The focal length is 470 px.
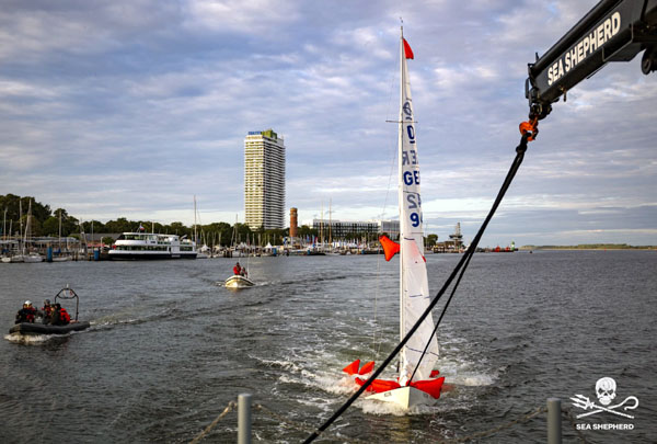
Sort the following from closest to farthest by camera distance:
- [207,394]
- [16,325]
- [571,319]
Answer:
[207,394] < [16,325] < [571,319]

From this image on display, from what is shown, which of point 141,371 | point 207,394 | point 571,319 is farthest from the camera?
point 571,319

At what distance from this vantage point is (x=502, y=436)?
50.7 ft

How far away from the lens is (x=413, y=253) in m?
15.4

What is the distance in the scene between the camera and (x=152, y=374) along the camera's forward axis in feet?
71.9

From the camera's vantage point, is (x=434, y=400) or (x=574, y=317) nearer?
(x=434, y=400)

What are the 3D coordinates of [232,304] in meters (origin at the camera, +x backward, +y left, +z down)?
(-45.88, 9.29, 7.97)

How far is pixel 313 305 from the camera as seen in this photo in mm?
45656

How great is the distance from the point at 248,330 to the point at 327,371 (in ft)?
38.4

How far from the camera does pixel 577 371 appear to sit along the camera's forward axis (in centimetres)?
2280

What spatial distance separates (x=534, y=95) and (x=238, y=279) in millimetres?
56249

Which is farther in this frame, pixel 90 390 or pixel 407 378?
pixel 90 390

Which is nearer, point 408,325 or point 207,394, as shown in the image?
point 408,325

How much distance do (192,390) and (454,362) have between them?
12.8 meters

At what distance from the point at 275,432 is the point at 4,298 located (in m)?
46.6

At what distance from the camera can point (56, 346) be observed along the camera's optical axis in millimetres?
27297

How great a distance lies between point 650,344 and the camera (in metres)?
28.6

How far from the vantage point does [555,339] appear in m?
30.3

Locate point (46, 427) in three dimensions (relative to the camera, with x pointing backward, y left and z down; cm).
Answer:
(-1575, 939, 682)

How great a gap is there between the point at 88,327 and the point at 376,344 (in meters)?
19.9

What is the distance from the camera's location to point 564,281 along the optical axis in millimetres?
78500

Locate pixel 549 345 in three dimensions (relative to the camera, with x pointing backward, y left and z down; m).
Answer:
(-28.22, -13.16, 7.38)

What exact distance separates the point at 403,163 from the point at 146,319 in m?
29.0
